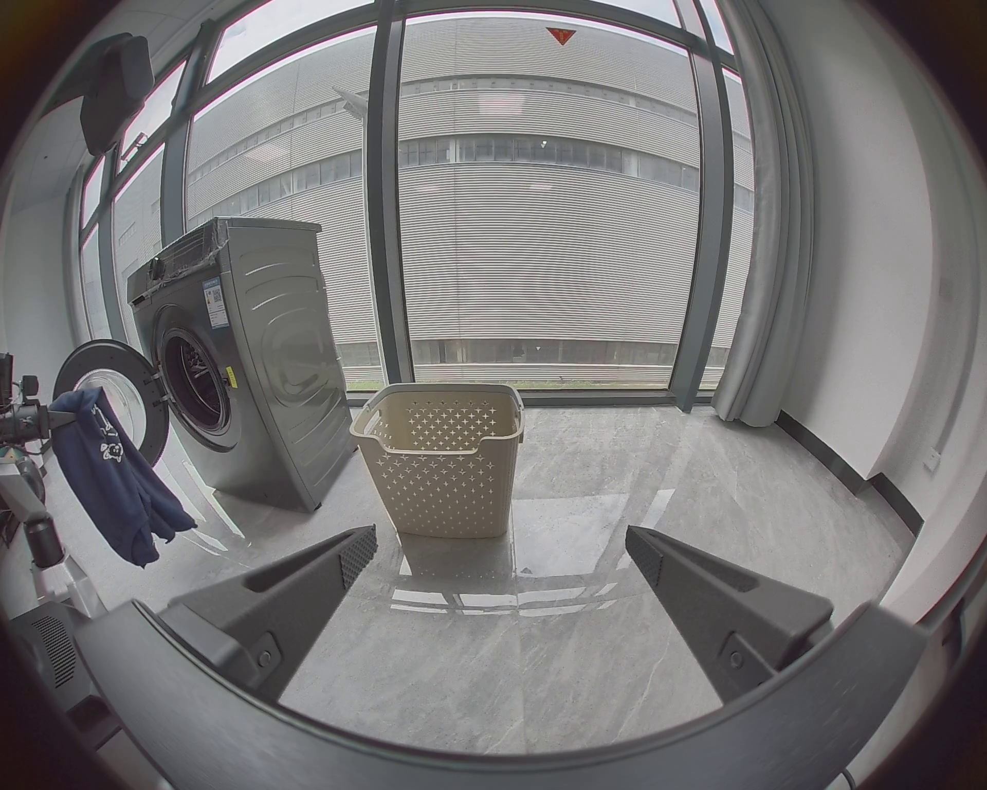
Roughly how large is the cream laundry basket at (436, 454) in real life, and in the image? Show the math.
Real span ≈ 41.4 cm
Opposite edges: (434, 536), (438, 383)
Apparent span = √((438 - 434)² + (536 - 383)²) = 153 px
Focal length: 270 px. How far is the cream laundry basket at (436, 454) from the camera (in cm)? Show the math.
Distance = focal length · real span / apparent span = 270 · 41.4 / 153 = 73.1 cm
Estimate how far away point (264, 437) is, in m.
0.549
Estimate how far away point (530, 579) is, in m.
0.563
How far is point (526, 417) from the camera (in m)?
1.239
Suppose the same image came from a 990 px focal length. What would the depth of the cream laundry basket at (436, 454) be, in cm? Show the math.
Distance = focal length · real span / apparent span = 990 · 41.4 / 153 = 267.9 cm
